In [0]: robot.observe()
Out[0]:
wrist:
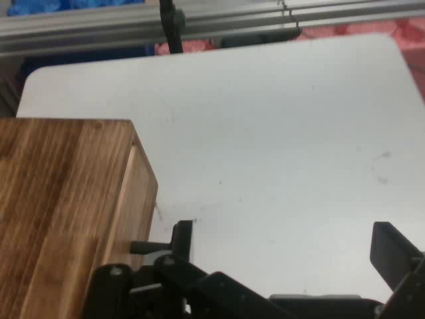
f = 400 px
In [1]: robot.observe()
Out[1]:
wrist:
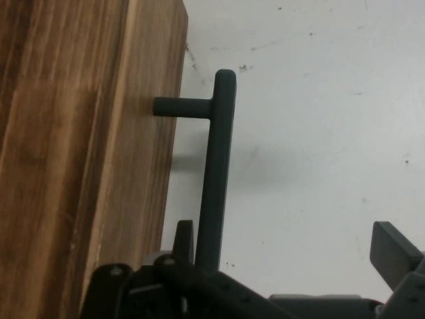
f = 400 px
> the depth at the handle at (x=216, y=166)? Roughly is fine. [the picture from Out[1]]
~25 cm
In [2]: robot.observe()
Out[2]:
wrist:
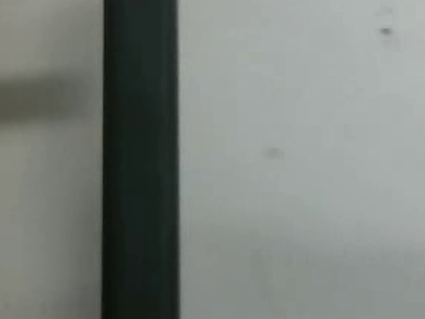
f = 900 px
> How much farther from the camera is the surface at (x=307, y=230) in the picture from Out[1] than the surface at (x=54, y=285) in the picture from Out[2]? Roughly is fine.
7 cm
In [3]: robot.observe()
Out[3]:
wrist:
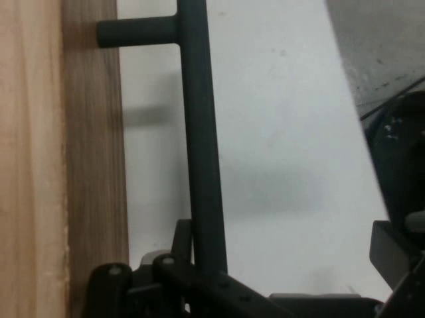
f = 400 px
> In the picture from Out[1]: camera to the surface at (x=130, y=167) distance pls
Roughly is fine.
~24 cm
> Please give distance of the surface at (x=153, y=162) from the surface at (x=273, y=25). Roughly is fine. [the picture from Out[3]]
~12 cm
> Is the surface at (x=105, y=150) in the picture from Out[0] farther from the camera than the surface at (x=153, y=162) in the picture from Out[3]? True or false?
true
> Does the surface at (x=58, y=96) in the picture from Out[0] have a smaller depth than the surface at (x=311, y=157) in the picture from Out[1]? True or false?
false
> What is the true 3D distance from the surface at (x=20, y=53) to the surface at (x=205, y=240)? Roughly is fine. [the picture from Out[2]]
~7 cm
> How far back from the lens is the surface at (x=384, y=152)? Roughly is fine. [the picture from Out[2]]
~23 cm
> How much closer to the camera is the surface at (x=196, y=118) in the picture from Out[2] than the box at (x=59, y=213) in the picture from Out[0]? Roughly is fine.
12 cm
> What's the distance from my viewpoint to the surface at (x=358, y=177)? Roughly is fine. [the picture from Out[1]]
~30 cm
